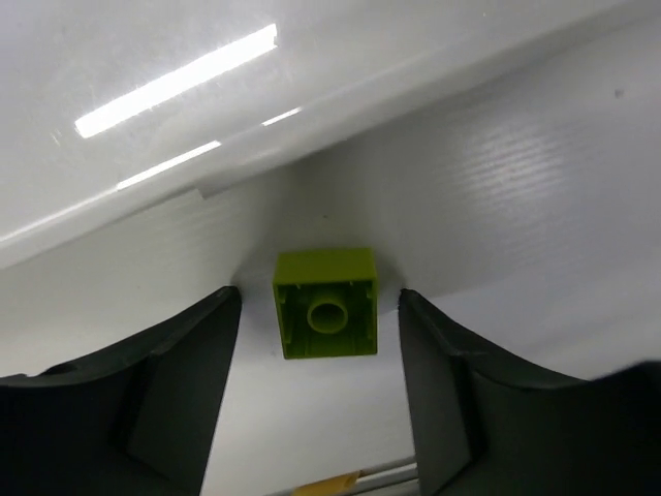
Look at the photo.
(1) Range to the spot at (383, 25)? Use a full sentence.
Solution: The spot at (383, 25) has a depth from the camera of 10.7 cm.
(2) Which is closest to the camera between the spot at (8, 153) and the spot at (334, 432)? Use a full sentence.
Solution: Of the spot at (8, 153) and the spot at (334, 432), the lower depth value goes to the spot at (8, 153).
(3) What distance is there between the spot at (334, 432) and the spot at (8, 153)? Use a full sentence.
Solution: The 3D distance between the spot at (334, 432) and the spot at (8, 153) comes to 16.5 cm.
(4) Along the viewing direction, how far away is the spot at (459, 20)? Use a full sentence.
Solution: Relative to the camera, the spot at (459, 20) sits at a depth of 10.7 cm.
(5) Compute the norm of the vector from the spot at (254, 115) to the spot at (182, 135). Use a full sentence.
Solution: distance from the spot at (254, 115) to the spot at (182, 135) is roughly 2.3 cm
(6) Depth estimate for the spot at (254, 115), please. Use a full sentence.
Solution: The camera sees the spot at (254, 115) at a depth of 11.8 cm.
